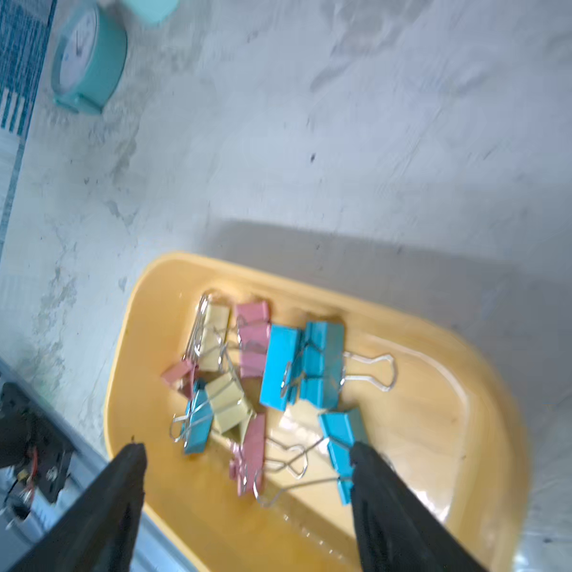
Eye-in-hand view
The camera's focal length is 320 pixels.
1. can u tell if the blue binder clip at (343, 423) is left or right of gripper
Right.
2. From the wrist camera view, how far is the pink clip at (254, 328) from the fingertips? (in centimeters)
Around 14.9 cm.
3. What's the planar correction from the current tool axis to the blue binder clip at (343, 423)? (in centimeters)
Right by 5.7 cm, down by 7.0 cm.
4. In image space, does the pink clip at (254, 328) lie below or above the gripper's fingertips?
Above.
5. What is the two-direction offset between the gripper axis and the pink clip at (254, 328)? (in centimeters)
Right by 0.4 cm, down by 4.9 cm.
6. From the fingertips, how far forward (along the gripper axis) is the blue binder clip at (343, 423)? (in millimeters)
Around 77 mm.
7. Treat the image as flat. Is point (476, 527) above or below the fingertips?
Below.
